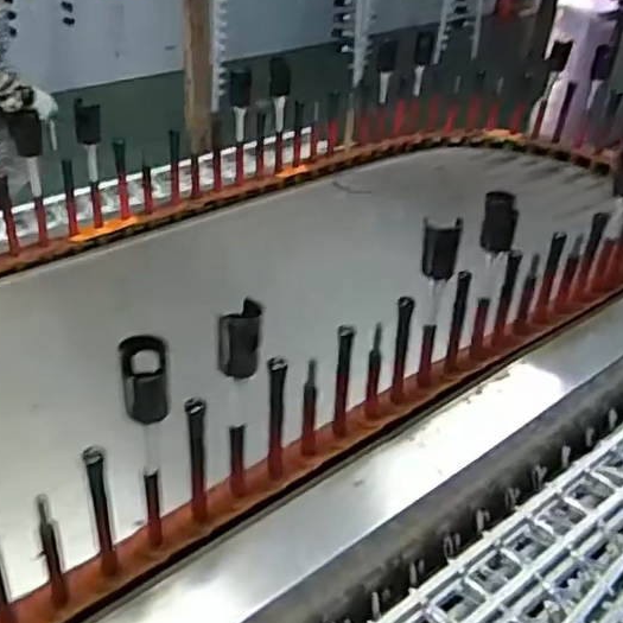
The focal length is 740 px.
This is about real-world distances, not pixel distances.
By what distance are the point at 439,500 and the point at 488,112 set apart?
104.6cm

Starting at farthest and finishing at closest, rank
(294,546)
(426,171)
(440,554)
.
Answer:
1. (426,171)
2. (440,554)
3. (294,546)

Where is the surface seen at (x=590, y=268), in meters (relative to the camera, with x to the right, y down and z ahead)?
(0.401, -0.060, 1.118)

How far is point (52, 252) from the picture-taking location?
123.2cm

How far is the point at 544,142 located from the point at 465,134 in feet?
0.571

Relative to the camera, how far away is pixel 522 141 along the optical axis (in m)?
1.773

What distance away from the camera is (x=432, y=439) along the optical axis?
2.972ft

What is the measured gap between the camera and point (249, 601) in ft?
2.404

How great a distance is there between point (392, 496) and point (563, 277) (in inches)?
17.20

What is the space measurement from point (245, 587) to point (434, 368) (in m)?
0.385

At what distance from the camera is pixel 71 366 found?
4.180 ft

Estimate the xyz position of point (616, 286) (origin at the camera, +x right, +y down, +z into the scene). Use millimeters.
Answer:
(460, -36, 1175)

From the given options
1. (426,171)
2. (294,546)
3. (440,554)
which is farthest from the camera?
(426,171)

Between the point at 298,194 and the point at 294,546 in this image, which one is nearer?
the point at 294,546

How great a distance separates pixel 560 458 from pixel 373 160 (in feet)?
2.754

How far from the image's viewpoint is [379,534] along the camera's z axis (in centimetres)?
89.8

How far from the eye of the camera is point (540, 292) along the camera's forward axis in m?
1.063

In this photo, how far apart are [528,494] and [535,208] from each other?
829mm

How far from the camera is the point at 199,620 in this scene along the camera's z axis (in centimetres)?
70.8

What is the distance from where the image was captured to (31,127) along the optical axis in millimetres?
1981

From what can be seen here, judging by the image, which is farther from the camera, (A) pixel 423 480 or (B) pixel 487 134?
(B) pixel 487 134

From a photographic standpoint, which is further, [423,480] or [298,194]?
[298,194]

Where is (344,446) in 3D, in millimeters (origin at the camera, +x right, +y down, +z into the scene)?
(37, 159, 863)
